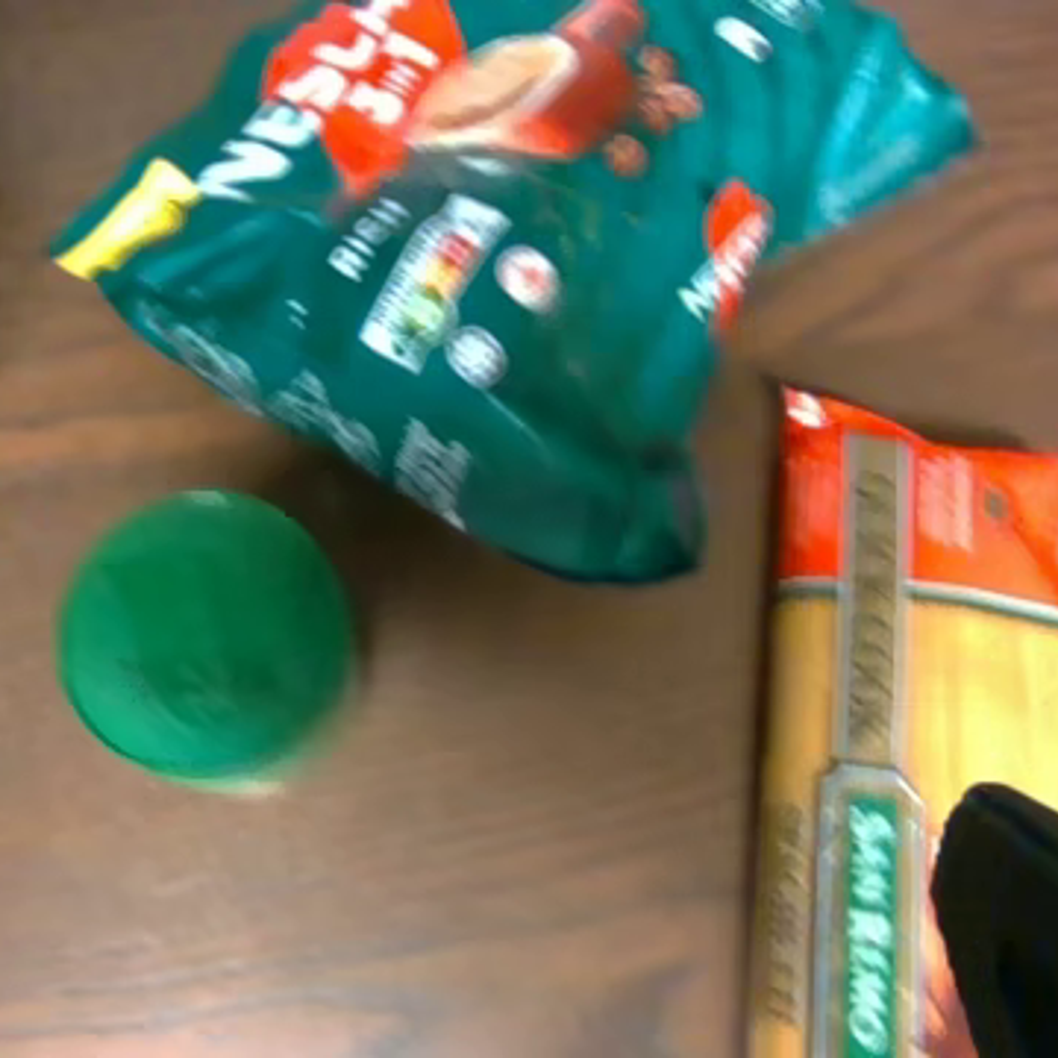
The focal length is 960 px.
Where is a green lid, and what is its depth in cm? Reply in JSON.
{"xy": [207, 636], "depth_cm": 21.3}
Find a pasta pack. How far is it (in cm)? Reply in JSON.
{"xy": [927, 703], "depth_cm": 25.9}
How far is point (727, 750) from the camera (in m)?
0.287
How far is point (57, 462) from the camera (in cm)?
31.5
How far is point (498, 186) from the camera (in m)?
0.245
